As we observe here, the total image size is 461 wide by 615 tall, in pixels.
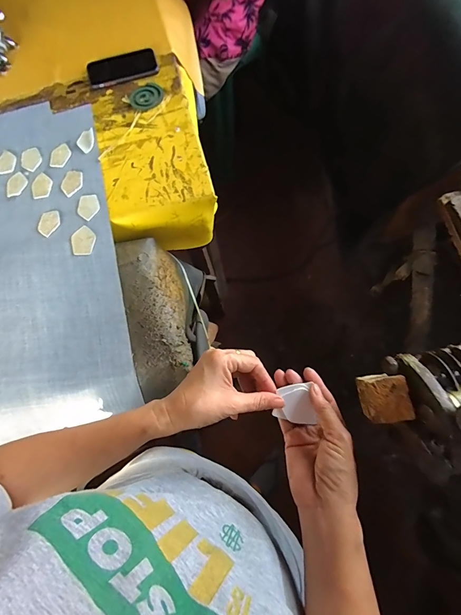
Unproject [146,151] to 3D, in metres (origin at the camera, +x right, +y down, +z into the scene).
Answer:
(-0.164, -0.307, 0.612)

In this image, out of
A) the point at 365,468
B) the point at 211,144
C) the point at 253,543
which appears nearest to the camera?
the point at 253,543

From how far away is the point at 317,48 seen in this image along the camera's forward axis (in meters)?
1.162

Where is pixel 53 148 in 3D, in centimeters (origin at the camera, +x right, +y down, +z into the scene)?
(-35.5, -31.9, 62.5)

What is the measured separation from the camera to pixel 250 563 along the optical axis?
0.840 ft

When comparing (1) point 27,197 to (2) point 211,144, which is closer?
(1) point 27,197

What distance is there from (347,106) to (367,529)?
4.934 feet

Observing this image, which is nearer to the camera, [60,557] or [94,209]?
[60,557]

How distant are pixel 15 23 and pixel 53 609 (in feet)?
3.897

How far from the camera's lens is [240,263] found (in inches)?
53.89

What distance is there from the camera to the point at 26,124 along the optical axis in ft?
2.184

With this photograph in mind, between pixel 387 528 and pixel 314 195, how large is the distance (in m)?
1.276

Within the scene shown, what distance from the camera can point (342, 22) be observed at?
3.457ft

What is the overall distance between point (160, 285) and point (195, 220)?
0.155 m

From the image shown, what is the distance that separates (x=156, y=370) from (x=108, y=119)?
0.534 metres

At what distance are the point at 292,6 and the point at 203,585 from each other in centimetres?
162.6

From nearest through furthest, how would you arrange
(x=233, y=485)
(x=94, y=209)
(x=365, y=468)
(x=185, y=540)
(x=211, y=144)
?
(x=185, y=540), (x=233, y=485), (x=94, y=209), (x=365, y=468), (x=211, y=144)

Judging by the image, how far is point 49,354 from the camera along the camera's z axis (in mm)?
489

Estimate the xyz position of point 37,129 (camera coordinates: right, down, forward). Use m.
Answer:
(-0.406, -0.375, 0.656)

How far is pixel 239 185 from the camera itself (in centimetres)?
141.5

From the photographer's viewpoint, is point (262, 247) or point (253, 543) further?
point (262, 247)

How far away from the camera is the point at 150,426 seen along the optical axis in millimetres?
305

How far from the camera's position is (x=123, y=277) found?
52.5 cm
